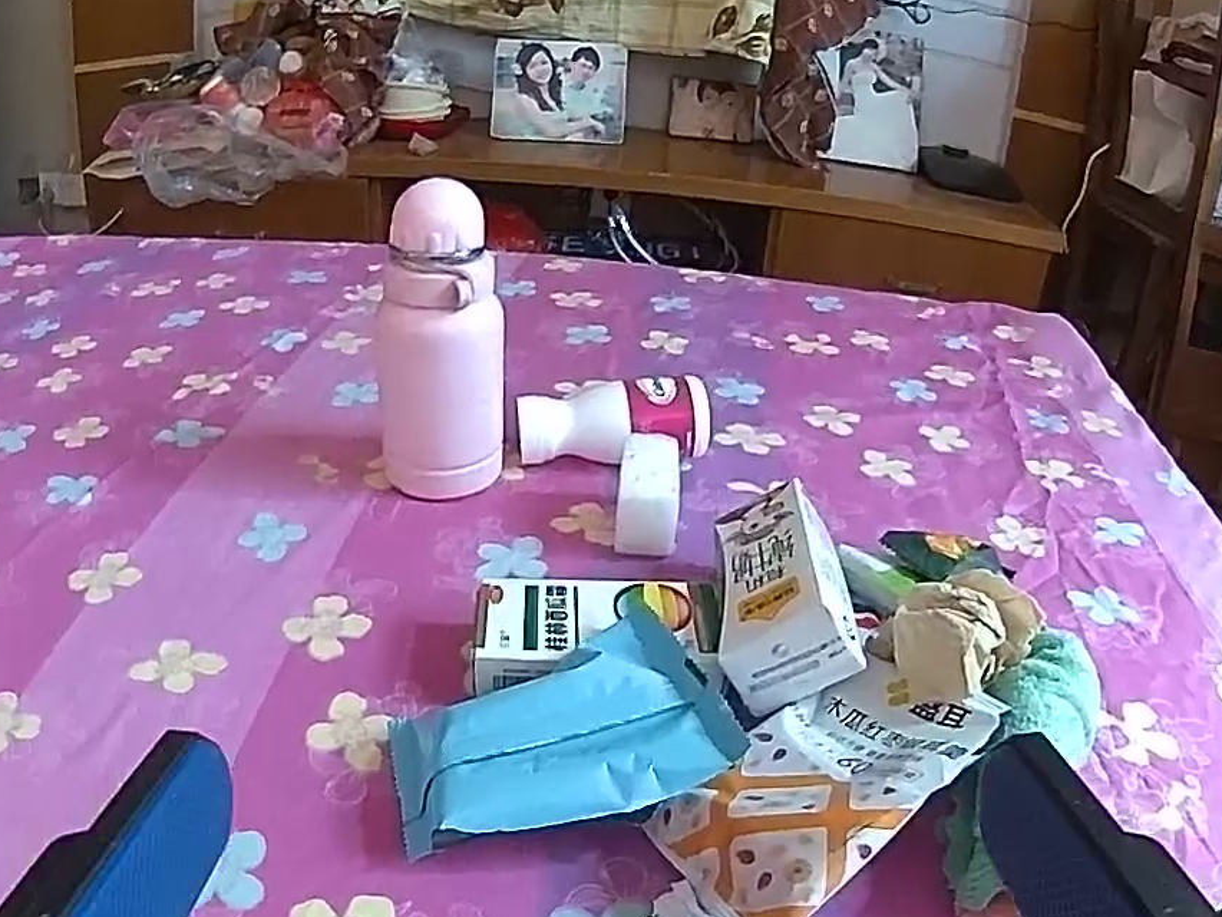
If a crop mistakenly cut the part of the green cloth at column 1050, row 696 out of the photo, which half was removed, right or left?
right
If I poke the green cloth at column 1050, row 696 on its right side, will it slide toward the centre of the photo?
yes
